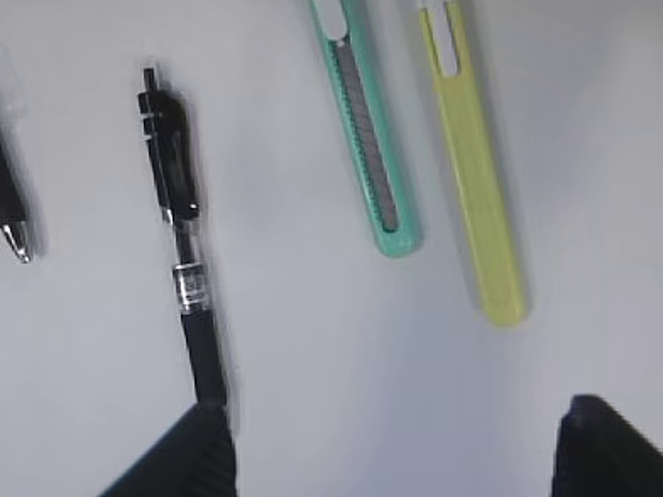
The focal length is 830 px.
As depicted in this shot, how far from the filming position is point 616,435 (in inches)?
3.97

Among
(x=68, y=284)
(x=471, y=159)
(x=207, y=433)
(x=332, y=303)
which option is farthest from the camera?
(x=68, y=284)

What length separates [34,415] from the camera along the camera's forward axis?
0.36 meters

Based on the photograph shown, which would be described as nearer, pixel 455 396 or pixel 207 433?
pixel 207 433

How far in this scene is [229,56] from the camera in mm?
316

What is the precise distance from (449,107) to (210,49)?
3.74 inches

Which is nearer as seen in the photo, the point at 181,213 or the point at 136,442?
the point at 181,213

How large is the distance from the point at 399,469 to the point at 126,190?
15.3cm

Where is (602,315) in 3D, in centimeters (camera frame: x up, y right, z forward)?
(-2.4, 9.7, 29.2)

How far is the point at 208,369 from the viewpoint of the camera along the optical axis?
325mm

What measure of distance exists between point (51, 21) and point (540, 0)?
0.19 meters

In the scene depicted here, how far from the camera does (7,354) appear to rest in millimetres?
358

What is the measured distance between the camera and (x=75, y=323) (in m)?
0.35

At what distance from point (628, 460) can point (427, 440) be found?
226 mm

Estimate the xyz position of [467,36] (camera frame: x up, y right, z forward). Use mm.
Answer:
(75, 48, 292)

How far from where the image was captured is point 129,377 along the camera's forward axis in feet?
1.13

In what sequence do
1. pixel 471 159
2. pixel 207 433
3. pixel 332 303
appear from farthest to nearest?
pixel 332 303
pixel 471 159
pixel 207 433

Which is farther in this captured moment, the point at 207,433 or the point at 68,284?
the point at 68,284

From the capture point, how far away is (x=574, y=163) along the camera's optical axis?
0.945 ft

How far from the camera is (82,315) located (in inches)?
13.64

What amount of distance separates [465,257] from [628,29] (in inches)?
3.82

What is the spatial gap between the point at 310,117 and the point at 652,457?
23.2cm

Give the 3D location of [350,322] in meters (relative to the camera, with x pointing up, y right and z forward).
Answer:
(-0.028, 0.007, 0.317)
